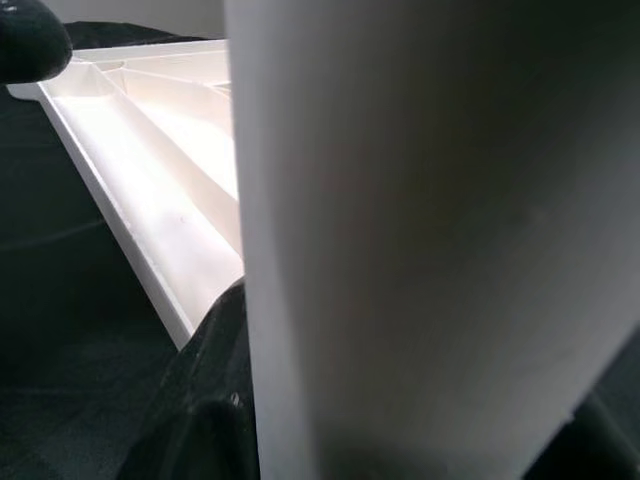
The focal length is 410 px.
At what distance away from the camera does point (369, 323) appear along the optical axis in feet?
0.186

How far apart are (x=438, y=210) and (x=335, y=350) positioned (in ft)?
0.085

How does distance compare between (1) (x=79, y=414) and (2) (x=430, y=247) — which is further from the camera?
(1) (x=79, y=414)

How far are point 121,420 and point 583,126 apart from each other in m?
0.130

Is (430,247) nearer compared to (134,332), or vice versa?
(430,247)

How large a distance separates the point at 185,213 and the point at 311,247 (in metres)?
0.150

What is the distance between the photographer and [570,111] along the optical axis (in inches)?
1.68

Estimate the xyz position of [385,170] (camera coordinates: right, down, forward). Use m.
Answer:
(0.008, -0.008, 0.047)

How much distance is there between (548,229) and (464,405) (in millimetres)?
30

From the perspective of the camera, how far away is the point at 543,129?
0.142ft

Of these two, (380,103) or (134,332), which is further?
(134,332)

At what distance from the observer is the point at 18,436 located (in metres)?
0.110

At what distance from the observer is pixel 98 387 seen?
125 millimetres

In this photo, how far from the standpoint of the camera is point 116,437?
0.111m

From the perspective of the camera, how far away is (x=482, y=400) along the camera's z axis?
6.1 centimetres

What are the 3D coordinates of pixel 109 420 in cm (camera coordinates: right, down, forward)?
(-6.1, 5.3, 11.6)

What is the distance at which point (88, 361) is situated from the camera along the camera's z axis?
13.2cm

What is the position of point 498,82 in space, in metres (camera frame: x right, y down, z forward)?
(0.018, -0.016, 0.042)

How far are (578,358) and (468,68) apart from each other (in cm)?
4.9

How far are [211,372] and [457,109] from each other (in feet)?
0.162

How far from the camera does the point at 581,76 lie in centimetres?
4.1
